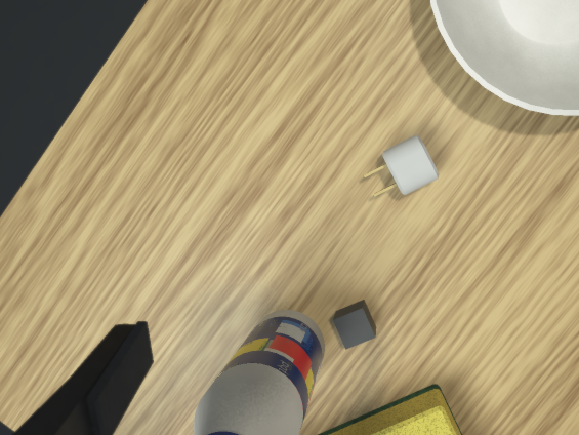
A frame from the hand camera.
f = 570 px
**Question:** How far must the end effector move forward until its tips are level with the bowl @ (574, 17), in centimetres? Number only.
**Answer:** 26.0

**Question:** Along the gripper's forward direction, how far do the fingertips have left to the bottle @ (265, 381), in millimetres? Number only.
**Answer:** 111

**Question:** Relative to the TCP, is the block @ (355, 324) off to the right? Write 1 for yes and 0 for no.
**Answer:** 0

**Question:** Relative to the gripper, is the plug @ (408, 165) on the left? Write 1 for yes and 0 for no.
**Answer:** 0

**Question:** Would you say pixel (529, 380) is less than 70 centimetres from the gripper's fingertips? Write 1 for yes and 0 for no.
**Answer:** 1

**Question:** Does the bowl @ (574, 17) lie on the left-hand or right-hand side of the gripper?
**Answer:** right

